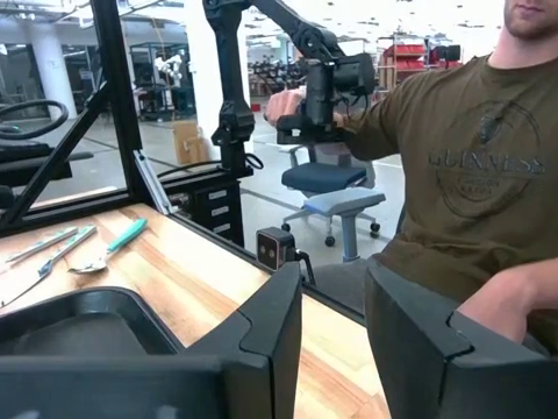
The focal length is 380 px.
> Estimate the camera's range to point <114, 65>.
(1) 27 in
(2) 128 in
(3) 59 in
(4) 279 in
1
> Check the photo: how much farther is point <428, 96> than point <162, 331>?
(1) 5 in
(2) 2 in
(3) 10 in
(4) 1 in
3
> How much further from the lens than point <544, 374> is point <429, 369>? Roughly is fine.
1 in
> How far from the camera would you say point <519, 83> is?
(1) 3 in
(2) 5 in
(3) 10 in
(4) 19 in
4
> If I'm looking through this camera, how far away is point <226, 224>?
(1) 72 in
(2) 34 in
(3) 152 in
2
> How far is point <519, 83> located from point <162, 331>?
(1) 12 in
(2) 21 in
2
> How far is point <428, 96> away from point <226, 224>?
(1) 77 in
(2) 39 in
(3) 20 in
3
